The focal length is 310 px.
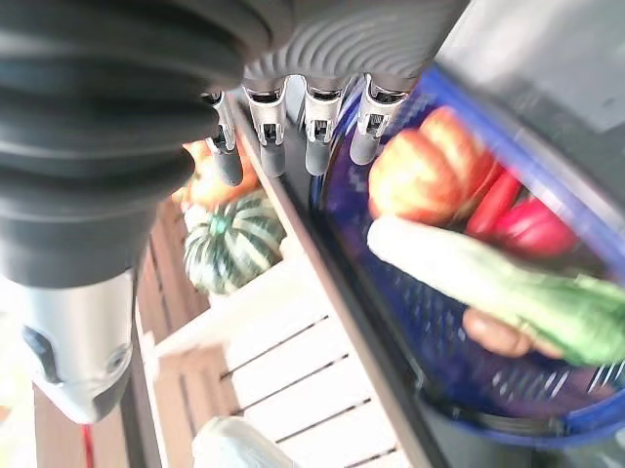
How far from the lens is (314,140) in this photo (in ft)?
0.537

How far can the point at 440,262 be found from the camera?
0.426 metres

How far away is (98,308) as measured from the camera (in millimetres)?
62

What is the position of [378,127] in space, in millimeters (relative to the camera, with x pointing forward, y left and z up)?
(150, -39, 59)

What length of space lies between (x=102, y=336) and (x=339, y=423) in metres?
0.576

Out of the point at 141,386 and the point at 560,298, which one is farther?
the point at 141,386

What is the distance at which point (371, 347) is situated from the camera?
17.17 inches

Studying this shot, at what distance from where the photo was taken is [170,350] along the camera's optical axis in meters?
0.595

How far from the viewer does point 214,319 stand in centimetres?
55.7

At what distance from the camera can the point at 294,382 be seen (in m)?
0.605

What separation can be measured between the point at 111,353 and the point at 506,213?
0.523 metres

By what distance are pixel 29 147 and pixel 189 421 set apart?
63.9cm

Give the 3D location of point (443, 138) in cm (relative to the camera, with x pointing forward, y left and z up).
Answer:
(43.9, -20.7, 15.5)

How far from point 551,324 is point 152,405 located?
0.603m

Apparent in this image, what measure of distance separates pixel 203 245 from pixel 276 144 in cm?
40.7

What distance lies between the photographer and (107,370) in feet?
0.237

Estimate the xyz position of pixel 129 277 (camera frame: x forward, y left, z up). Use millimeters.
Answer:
(65, 35, -6)

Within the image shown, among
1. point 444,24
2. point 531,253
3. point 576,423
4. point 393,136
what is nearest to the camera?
point 444,24

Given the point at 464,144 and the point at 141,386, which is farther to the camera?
the point at 141,386

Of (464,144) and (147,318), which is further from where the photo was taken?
(147,318)

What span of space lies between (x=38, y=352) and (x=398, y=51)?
0.351 feet

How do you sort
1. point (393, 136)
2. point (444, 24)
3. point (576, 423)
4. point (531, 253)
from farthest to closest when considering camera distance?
point (393, 136) > point (531, 253) > point (576, 423) > point (444, 24)

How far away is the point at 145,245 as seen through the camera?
0.215 feet
